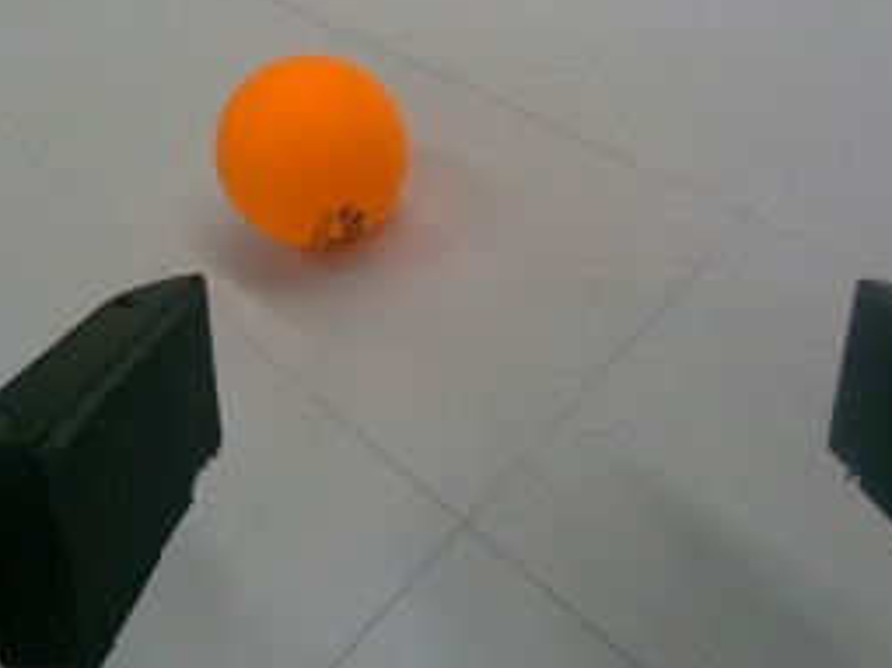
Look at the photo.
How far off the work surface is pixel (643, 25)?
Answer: It's 0.00 metres up.
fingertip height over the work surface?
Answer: The tips are 0.03 metres up.
